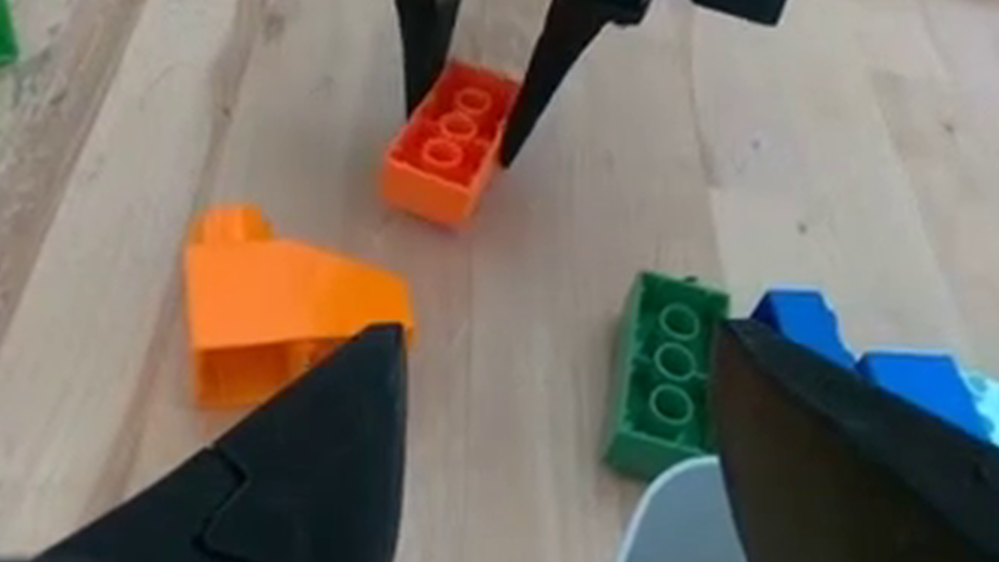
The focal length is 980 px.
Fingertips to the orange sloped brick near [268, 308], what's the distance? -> 181 mm away.
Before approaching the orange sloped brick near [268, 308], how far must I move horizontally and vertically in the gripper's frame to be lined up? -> It's 65 mm left and 73 mm down in the gripper's frame.
